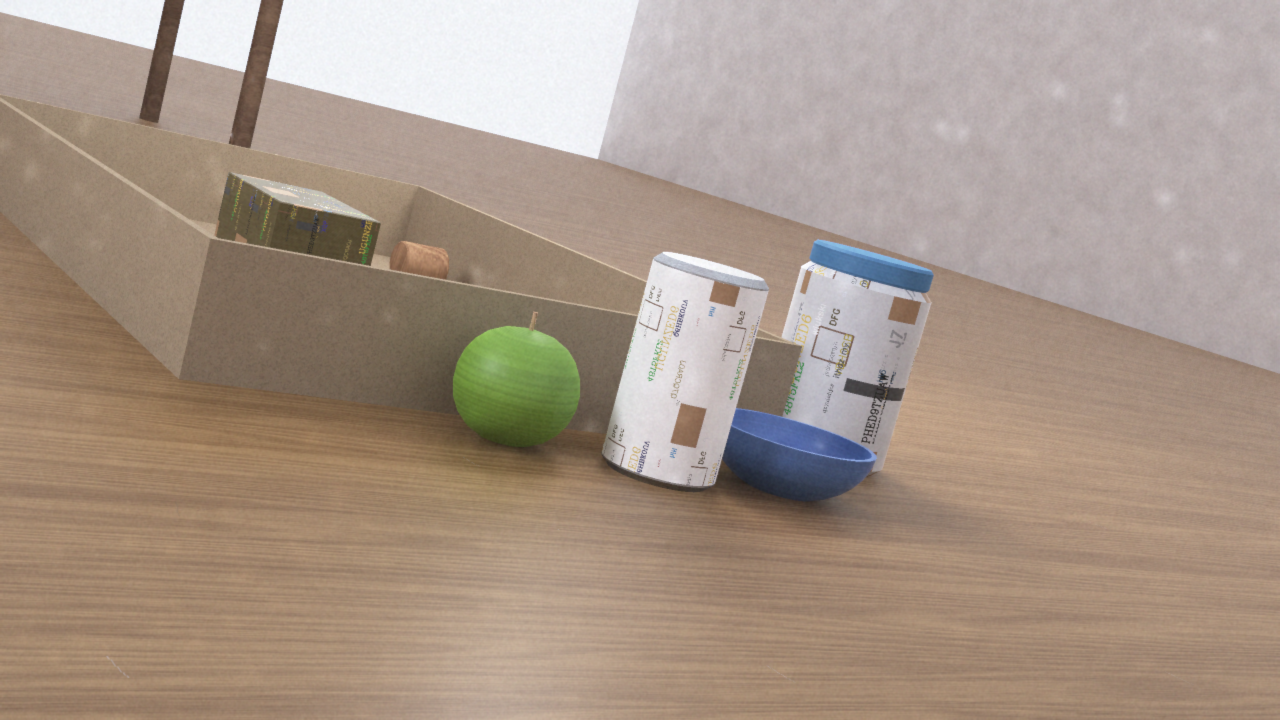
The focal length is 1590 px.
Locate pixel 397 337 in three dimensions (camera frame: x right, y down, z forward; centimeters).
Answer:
(-13.4, -1.2, 87.8)

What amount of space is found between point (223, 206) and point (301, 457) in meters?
0.55

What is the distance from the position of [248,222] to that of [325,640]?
703 mm

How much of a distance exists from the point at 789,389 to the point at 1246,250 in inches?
130.11

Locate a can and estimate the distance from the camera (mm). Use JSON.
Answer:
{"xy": [684, 372], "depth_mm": 852}

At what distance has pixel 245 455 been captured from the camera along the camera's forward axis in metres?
0.71

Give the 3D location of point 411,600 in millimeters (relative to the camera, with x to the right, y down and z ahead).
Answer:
(-83, 88, 577)

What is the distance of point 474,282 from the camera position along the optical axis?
4.578 feet

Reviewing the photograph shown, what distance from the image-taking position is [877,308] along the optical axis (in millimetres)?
1018

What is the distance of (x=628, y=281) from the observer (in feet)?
3.93

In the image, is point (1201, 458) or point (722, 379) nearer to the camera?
point (722, 379)

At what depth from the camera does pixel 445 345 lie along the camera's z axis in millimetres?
895

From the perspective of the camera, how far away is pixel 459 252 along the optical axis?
4.678 feet

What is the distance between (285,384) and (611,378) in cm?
20.6

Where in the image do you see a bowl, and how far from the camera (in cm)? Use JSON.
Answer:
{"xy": [790, 463], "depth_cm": 89.3}

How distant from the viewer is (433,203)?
1481mm

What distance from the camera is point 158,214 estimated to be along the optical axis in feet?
2.89

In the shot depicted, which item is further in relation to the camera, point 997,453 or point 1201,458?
point 1201,458

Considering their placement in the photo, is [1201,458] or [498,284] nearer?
[498,284]
